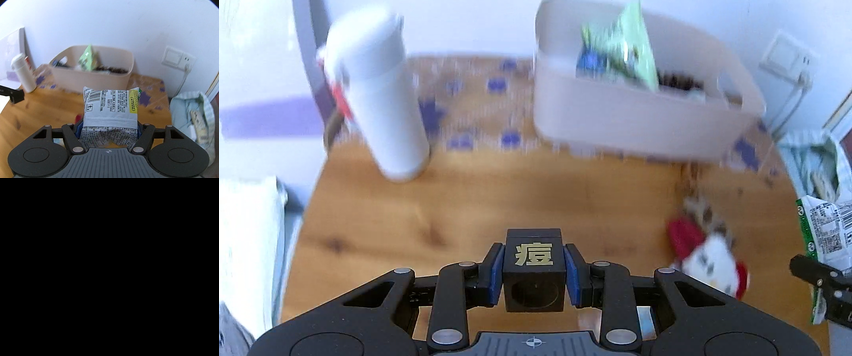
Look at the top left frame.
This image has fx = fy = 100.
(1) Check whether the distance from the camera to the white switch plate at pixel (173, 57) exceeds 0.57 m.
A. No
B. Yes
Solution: A.
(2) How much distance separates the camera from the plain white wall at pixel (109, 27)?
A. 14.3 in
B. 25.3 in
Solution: A.
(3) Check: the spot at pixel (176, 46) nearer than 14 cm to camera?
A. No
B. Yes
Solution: A.
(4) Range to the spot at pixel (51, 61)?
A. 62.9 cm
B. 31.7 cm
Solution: B.
